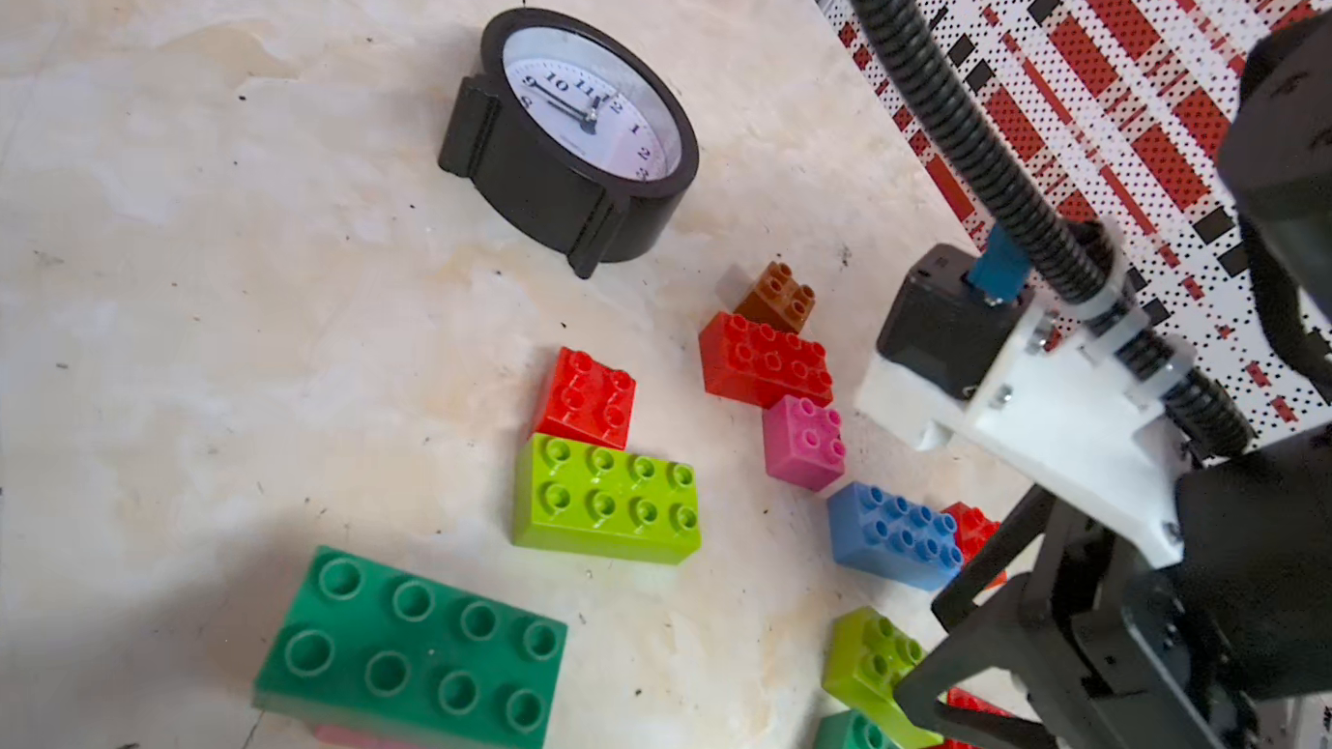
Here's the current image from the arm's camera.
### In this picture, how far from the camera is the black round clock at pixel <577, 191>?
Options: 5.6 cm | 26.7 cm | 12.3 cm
26.7 cm

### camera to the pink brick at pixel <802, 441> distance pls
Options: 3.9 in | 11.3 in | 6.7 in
11.3 in

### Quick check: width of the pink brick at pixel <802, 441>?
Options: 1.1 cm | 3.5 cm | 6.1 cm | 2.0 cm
3.5 cm

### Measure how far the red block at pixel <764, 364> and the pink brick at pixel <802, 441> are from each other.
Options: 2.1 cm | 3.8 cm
3.8 cm

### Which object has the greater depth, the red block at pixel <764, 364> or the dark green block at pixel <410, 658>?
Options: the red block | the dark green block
the red block

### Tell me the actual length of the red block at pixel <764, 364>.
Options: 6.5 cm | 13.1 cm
6.5 cm

